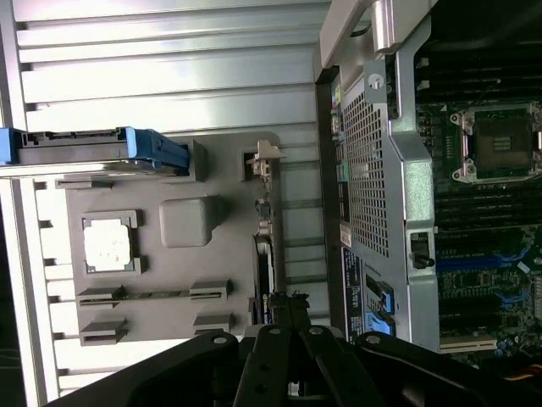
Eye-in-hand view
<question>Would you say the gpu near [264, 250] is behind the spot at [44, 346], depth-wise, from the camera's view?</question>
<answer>No.</answer>
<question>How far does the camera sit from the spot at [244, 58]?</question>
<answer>33.3cm.</answer>
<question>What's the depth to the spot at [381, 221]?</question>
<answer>21.5cm.</answer>
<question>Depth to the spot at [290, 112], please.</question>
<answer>33.7cm.</answer>
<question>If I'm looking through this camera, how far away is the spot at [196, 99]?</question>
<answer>33.6cm.</answer>
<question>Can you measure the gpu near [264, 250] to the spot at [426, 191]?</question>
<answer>13.4cm.</answer>
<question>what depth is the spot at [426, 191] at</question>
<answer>17.7cm.</answer>
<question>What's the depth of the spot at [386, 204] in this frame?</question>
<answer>20.3cm.</answer>
